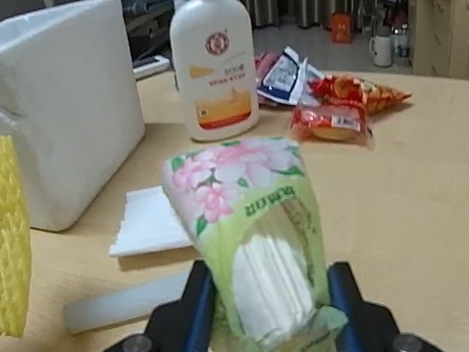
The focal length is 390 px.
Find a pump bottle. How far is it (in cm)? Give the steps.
Pixel: (213, 70)
Edges: (170, 42), (252, 34)
Size in the image = √((252 - 170)² + (42 - 34)²) = 82 px
Real size ≈ 7.6 cm
Depth = focal length × real size / size in the image = 390 × 7.6 / 82 = 36.1 cm
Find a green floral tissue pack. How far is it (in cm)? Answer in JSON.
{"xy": [258, 234], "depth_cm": 10.4}
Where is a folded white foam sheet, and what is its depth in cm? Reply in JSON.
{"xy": [153, 222], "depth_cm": 28.0}
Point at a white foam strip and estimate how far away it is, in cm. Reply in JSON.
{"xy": [128, 301], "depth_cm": 22.0}
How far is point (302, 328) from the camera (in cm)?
9.1
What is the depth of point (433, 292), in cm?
22.0
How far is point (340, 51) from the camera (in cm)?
285.0
